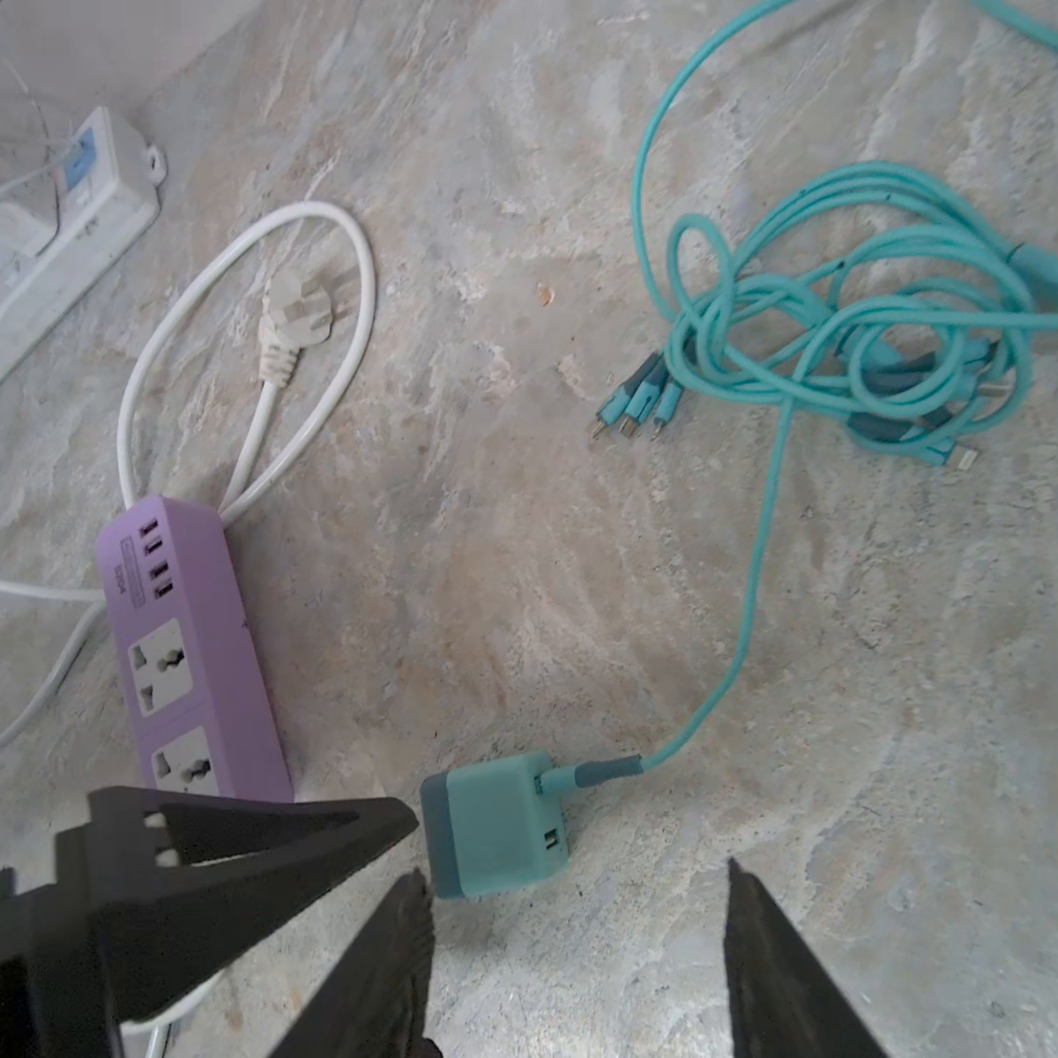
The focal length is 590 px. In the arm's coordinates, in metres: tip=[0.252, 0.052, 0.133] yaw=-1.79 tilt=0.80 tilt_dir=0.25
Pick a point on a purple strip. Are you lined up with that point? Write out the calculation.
Purple strip: pixel (189, 659)
Going straight down, the gripper lands at: (720, 803)
Offset right in the picture ≈ -0.228 m
Offset up in the picture ≈ 0.053 m
Picture right, in the arm's axes = (cos(yaw), sin(yaw)) = (cos(-1.79), sin(-1.79)) = (-0.217, -0.976)
Picture up, in the arm's axes = (-sin(yaw), cos(yaw)) = (0.976, -0.217)
Move = offset right × picture right + offset up × picture up = -0.228 × (-0.217, -0.976) + 0.053 × (0.976, -0.217) = (0.101, 0.211) m
New position = tip + move = (0.252, 0.052) + (0.101, 0.211) = (0.353, 0.263) m
Length of the move = √(0.101² + 0.211²) = 0.234 m
Lined up (within 0.02 m)? 0.234 ≥ 0.02, so no
